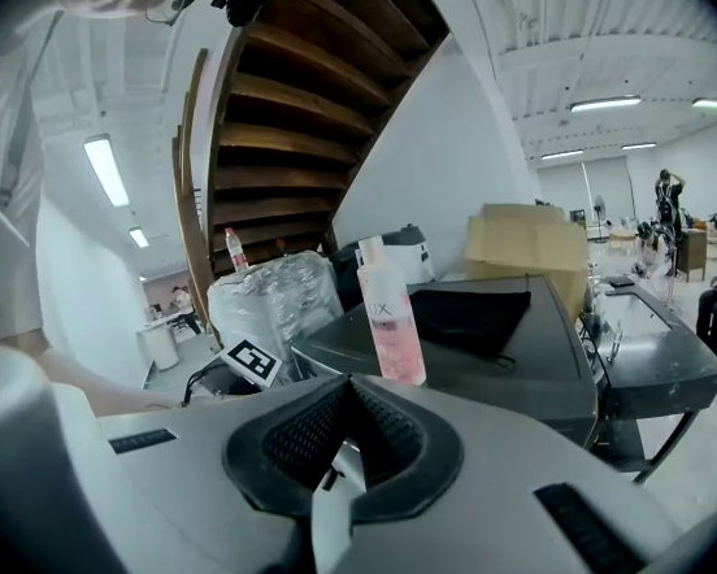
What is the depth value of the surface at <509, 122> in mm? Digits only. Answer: 1103
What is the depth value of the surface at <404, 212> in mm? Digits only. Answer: 1533
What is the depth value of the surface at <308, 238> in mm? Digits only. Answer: 2057
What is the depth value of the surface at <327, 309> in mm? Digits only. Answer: 946
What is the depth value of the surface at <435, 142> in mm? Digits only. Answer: 1182
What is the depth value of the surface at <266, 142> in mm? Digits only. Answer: 917
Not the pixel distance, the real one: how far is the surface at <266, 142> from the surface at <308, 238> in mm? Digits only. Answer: 1182
